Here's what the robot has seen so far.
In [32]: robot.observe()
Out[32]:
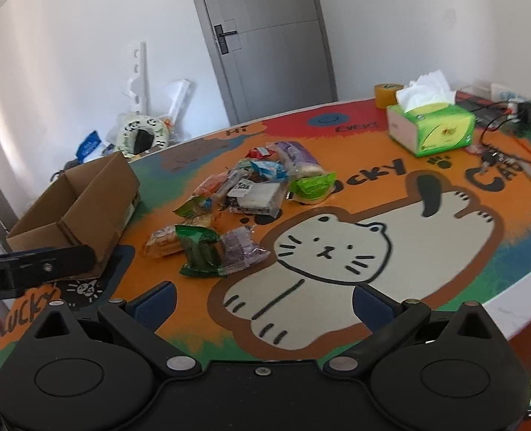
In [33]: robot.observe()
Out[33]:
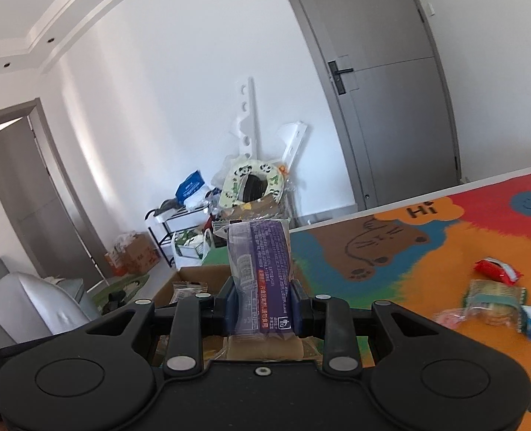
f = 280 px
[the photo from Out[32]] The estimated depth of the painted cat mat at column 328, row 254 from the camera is 10.5 inches.
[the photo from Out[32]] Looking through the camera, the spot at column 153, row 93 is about 70.1 inches away.
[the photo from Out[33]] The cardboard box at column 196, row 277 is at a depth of 12.2 inches.
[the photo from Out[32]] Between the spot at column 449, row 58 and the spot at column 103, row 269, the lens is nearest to the spot at column 103, row 269.
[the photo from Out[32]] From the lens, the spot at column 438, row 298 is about 7.7 inches away.
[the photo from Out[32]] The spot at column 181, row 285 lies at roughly 10.9 inches from the camera.
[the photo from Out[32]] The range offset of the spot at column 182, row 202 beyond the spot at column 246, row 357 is 8.8 inches.
